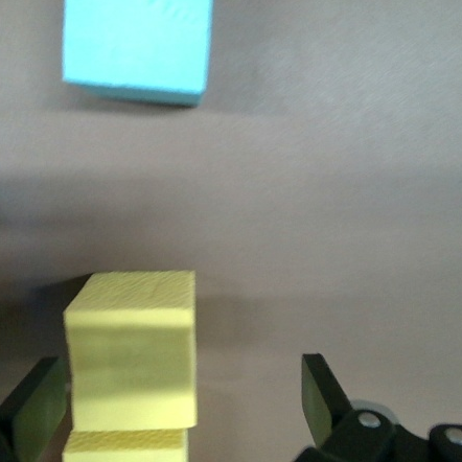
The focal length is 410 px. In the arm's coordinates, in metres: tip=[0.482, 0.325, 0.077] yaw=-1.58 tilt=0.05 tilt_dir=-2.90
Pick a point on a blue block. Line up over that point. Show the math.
Blue block: at (137, 15)
Going straight down, the gripper lands at: (185, 335)
Offset right in the picture ≈ -0.016 m
Offset up in the picture ≈ 0.137 m
Picture right, in the arm's axes = (cos(yaw), sin(yaw)) = (cos(-1.58), sin(-1.58)) = (-0.009, -1.000)
Picture up, in the arm's axes = (-sin(yaw), cos(yaw)) = (1.000, -0.009)
Move = offset right × picture right + offset up × picture up = -0.016 × (-0.009, -1.000) + 0.137 × (1.000, -0.009) = (0.137, 0.015) m
Target = tip + move = (0.482, 0.325) + (0.137, 0.015) = (0.619, 0.340) m
Length of the move = √(0.137² + 0.015²) = 0.138 m
Lined up to begin with (within 0.02 m)? 0.138 ≥ 0.02, so no
